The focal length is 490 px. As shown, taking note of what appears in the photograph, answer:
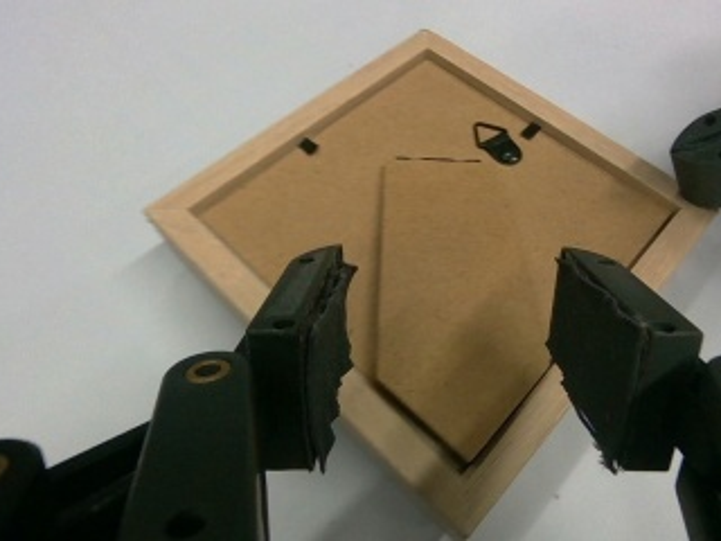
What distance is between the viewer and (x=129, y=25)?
23.8 cm

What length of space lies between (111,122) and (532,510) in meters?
0.208

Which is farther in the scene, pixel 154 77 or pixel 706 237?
pixel 154 77

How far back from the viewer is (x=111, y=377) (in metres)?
0.154

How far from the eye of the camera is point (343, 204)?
0.148m

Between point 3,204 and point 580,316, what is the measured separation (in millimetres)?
201

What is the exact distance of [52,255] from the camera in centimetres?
17.7

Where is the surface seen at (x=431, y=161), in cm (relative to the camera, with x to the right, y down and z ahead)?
(2.3, -3.4, 15.2)

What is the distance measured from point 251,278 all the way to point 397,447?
0.058 meters

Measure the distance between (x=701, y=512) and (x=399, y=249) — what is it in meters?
0.090

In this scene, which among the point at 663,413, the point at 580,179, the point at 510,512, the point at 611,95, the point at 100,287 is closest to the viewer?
the point at 663,413

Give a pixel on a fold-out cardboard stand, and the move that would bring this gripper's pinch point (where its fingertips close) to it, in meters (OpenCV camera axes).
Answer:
(458, 305), offset (0.005, 0.001, 0.012)

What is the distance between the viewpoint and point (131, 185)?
19.0 cm

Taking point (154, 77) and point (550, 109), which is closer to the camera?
point (550, 109)

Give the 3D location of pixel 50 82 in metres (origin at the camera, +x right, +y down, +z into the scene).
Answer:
(-0.131, -0.080, 0.221)

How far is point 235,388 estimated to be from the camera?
0.066m

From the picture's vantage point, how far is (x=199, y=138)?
20.1cm

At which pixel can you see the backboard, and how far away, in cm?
(300, 204), 14.8 cm

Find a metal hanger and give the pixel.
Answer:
(499, 143)

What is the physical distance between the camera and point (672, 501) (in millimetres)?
125
